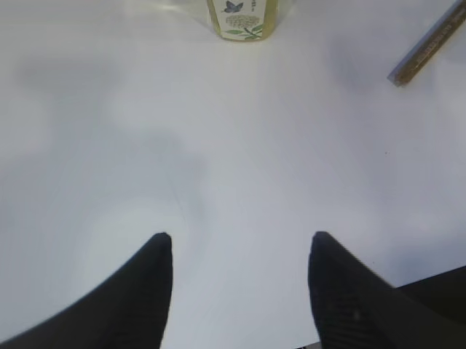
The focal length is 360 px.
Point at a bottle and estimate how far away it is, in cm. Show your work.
Location: (238, 19)
Opposite edges: (212, 21), (275, 21)
Span in the image = 275 − 212 = 63 px
Physical span ≈ 5.7 cm
Distance from the camera = focal length × physical span ÷ span in the image = 360 × 5.7 ÷ 63 = 32.6 cm
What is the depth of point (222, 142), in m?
0.349
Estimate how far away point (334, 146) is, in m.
0.343
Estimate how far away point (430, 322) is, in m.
0.070
